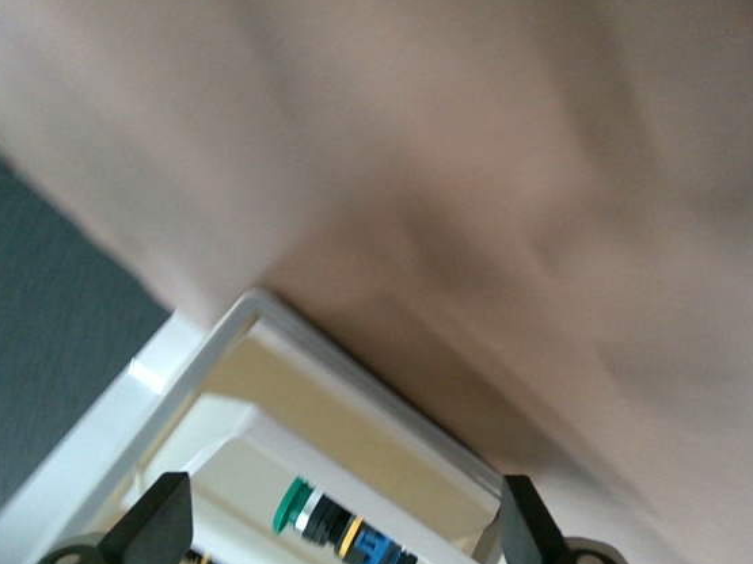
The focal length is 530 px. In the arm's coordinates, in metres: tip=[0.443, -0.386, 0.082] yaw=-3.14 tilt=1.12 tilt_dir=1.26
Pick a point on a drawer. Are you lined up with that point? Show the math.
Drawer: at (388, 407)
Spot straight below the gripper: (481, 283)
Error right in the image ≈ -0.033 m
Error up in the image ≈ -0.215 m
Image right, in the arm's axes = (cos(yaw), sin(yaw)) = (cos(-3.14), sin(-3.14)) = (-1.000, -0.002)
Image up, in the arm's axes = (-sin(yaw), cos(yaw)) = (0.002, -1.000)
Move = error right * image right + error up * image up = -0.033 * (-1.000, -0.002) + (-0.215) * (0.002, -1.000) = (0.033, 0.215) m
New position = tip + move = (0.443, -0.386) + (0.033, 0.215) = (0.476, -0.171) m
Distance to move = sqrt(0.033^2 + 0.215^2) = 0.218 m
Lined up (within 0.02 m)? 0.218 >= 0.02, so no
